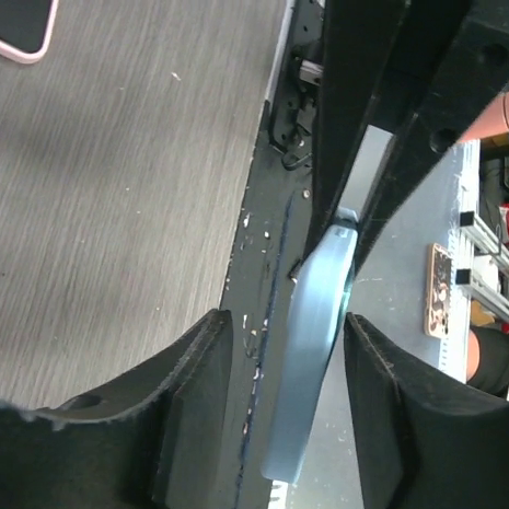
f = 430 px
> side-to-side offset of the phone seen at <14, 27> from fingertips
166 mm left
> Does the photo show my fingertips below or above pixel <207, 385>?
above
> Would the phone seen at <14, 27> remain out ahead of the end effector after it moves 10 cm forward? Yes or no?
yes
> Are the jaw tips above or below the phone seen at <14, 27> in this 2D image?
below
